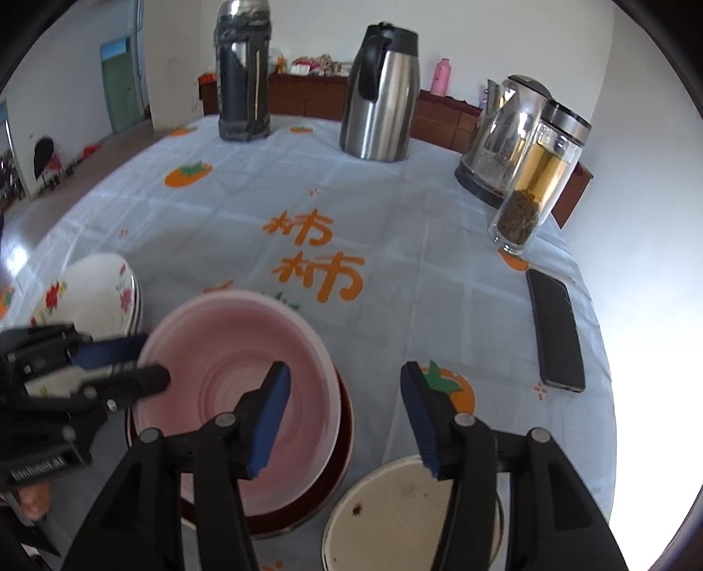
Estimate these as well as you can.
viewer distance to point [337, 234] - 12 inches
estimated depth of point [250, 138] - 18 inches
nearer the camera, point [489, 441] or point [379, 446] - point [489, 441]
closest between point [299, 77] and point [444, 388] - point [444, 388]
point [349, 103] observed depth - 15 inches
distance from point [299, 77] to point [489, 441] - 96 inches
